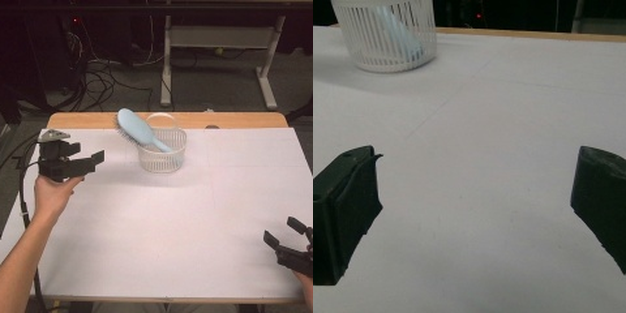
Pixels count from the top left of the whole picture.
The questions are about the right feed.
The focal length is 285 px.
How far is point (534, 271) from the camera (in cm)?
14.5
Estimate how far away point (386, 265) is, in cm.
15.6
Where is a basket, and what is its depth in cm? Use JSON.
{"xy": [388, 31], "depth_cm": 32.6}
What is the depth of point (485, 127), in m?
0.25
